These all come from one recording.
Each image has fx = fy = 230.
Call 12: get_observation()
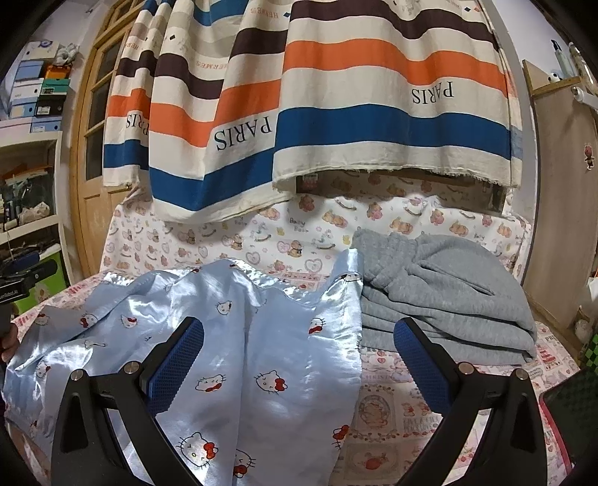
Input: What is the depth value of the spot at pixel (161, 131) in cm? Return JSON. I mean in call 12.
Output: {"value_cm": 35.9}
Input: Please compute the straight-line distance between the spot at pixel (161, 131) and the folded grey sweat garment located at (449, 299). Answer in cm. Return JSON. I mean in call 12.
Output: {"value_cm": 55.7}
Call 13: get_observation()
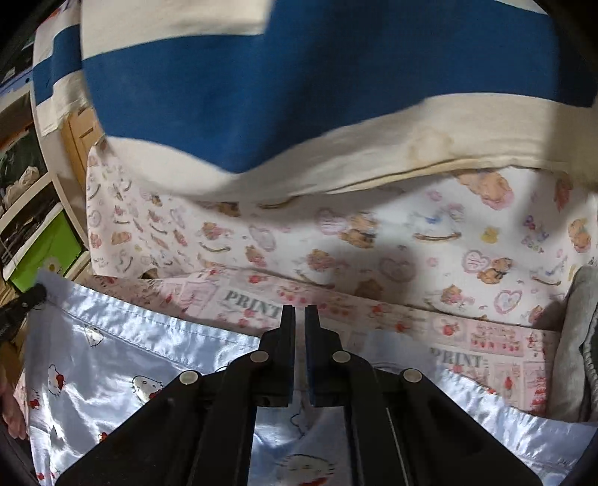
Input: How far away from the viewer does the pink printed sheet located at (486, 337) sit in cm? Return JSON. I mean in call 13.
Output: {"value_cm": 14.0}
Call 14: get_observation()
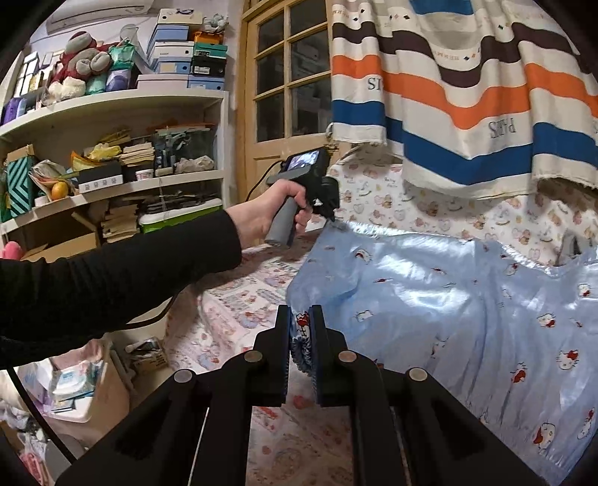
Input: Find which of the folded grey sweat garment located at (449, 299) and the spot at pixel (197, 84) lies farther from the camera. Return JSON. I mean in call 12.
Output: {"value": "spot at pixel (197, 84)"}
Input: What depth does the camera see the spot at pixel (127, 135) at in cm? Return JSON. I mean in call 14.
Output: {"value_cm": 80.0}
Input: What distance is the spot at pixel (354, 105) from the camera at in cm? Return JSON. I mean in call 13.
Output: {"value_cm": 7.2}
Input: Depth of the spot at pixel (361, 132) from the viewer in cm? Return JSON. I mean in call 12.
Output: {"value_cm": 31.8}
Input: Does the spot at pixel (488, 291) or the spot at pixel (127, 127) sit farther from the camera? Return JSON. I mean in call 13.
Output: {"value": "spot at pixel (488, 291)"}
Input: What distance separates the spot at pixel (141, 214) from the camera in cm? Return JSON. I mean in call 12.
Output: {"value_cm": 52.1}
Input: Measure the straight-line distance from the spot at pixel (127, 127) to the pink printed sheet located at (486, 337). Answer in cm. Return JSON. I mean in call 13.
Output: {"value_cm": 30.9}
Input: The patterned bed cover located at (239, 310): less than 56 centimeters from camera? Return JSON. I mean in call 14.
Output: {"value": true}
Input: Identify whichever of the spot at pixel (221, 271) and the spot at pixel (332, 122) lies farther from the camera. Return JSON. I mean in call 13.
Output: {"value": "spot at pixel (221, 271)"}
